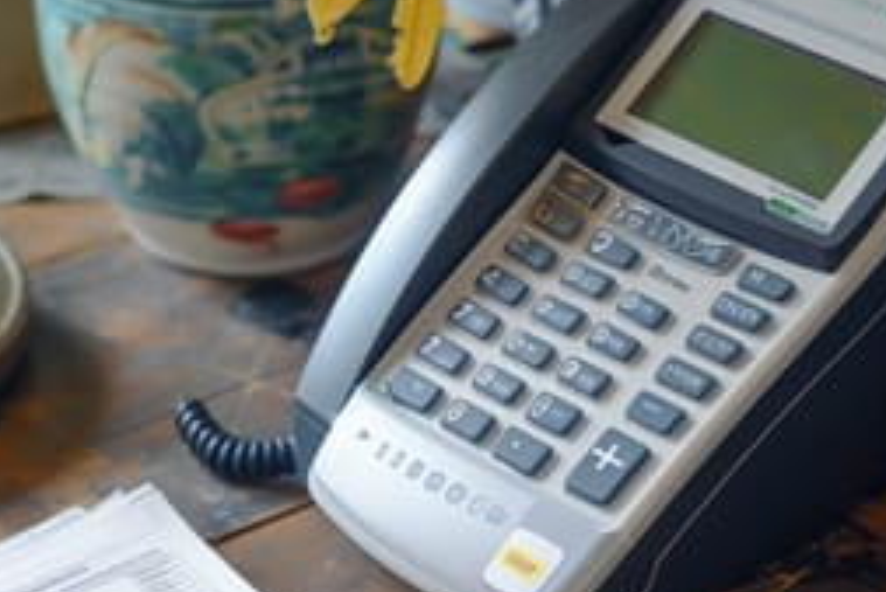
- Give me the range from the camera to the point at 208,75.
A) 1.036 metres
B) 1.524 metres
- A) 1.036 metres
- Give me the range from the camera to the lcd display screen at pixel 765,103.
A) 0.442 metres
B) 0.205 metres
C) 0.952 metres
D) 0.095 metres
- C) 0.952 metres
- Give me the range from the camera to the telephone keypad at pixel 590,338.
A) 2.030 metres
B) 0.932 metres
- B) 0.932 metres
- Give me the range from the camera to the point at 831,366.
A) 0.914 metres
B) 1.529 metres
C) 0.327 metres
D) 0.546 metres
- A) 0.914 metres
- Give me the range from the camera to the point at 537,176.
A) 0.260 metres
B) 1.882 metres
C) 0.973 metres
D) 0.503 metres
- C) 0.973 metres
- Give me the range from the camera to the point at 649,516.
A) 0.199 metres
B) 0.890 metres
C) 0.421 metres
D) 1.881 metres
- B) 0.890 metres
